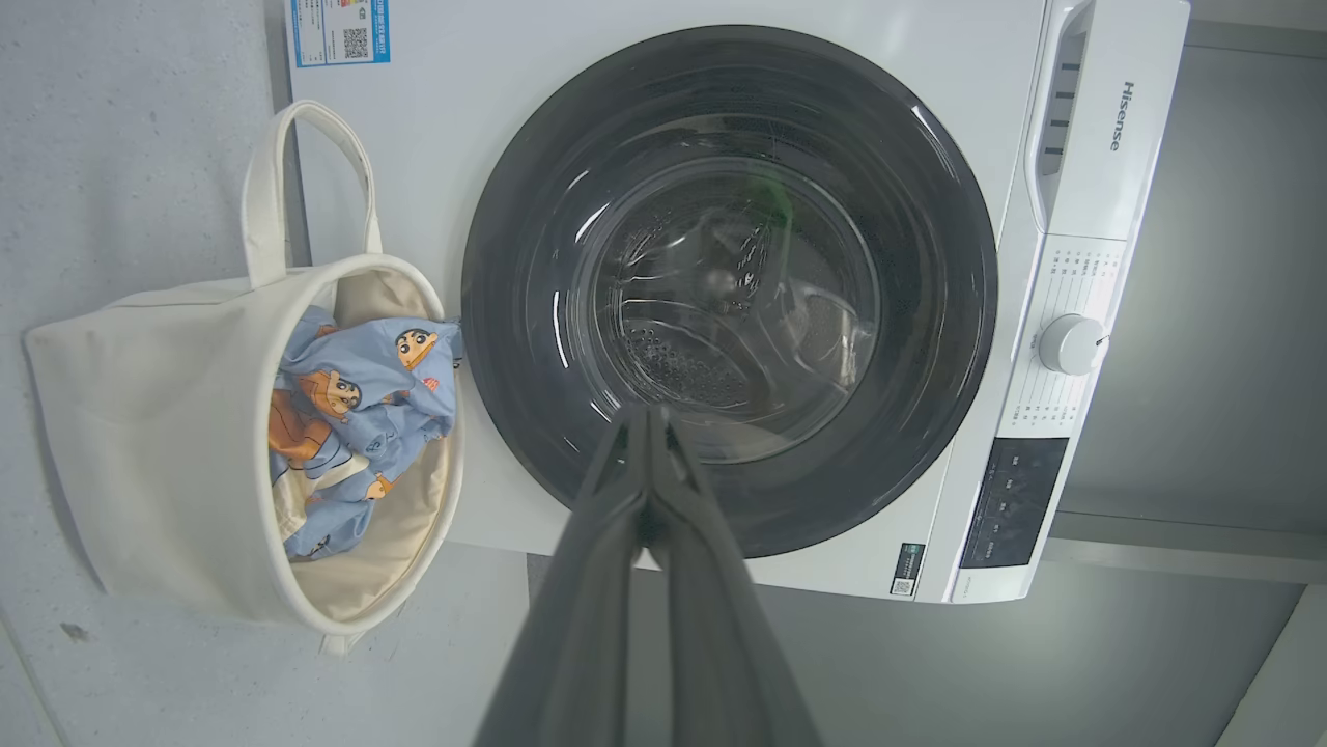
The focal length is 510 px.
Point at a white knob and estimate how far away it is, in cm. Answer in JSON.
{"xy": [1075, 340], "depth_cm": 52.9}
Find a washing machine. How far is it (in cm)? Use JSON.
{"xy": [762, 214], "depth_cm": 53.0}
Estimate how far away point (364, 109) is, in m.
0.524
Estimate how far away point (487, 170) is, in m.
0.525
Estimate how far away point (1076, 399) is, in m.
0.561
